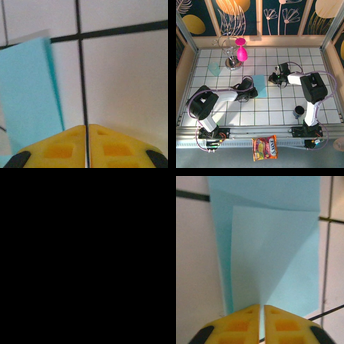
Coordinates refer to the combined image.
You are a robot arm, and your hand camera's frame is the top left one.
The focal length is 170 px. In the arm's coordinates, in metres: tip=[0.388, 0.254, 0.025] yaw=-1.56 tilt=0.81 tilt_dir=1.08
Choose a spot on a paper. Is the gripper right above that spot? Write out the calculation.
Paper: at (25, 90)
Spot straight below the gripper: (99, 126)
Offset right in the image ~ -0.085 m
Offset up in the image ~ 0.010 m
Image right, in the arm's axes = (cos(yaw), sin(yaw)) = (cos(-1.56), sin(-1.56)) = (0.011, -1.000)
Image up, in the arm's axes = (-sin(yaw), cos(yaw)) = (1.000, 0.011)
Move = offset right * image right + offset up * image up = -0.085 * (0.011, -1.000) + 0.010 * (1.000, 0.011) = (0.009, 0.085) m
Target = tip + move = (0.388, 0.254) + (0.009, 0.085) = (0.397, 0.339) m
Distance to move = sqrt(0.009**2 + 0.085**2) = 0.085 m
Lined up (within 0.02 m)? 0.085 >= 0.02, so no
